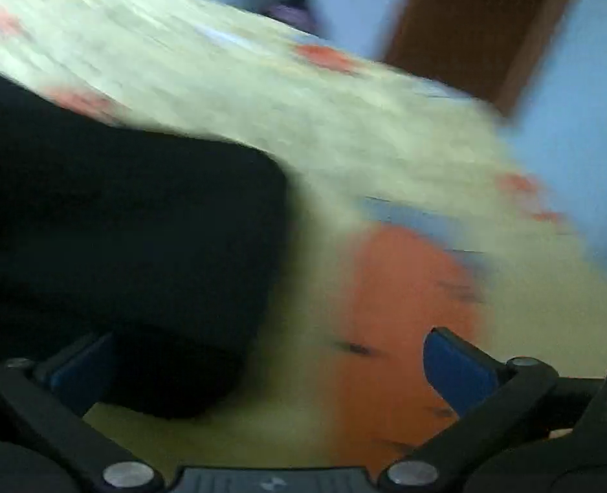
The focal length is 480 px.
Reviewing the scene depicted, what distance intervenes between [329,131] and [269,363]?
0.26 meters

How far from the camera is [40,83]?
0.29 m

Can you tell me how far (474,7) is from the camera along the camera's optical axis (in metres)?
2.20

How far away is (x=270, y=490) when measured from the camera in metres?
0.06

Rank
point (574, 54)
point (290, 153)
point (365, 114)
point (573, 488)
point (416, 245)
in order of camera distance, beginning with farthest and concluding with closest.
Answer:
point (574, 54), point (365, 114), point (290, 153), point (416, 245), point (573, 488)

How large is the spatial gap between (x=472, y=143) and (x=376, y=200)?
25.9 cm

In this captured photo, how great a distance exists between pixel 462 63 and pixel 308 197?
2427mm

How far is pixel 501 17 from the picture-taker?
2209 mm

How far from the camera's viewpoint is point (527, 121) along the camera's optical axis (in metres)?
1.36

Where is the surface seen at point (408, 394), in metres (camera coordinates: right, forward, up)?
(0.044, 0.193, -0.062)

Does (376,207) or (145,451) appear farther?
(376,207)

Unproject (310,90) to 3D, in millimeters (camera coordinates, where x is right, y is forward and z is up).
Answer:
(8, 464, 154)

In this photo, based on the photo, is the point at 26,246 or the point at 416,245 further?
the point at 416,245

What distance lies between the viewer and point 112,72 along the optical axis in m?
0.35

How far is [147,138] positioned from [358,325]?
145mm

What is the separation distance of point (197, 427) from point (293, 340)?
6.0 cm

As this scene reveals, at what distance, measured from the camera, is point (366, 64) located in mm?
652

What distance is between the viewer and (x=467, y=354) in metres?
0.11

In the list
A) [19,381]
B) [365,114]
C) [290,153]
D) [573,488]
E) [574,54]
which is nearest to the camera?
[573,488]

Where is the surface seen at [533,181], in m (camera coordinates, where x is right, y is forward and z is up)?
(0.254, 0.488, 0.068)

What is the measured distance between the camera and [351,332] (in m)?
0.21

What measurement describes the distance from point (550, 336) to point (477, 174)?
0.21 m

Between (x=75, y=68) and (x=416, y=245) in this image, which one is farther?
(x=75, y=68)
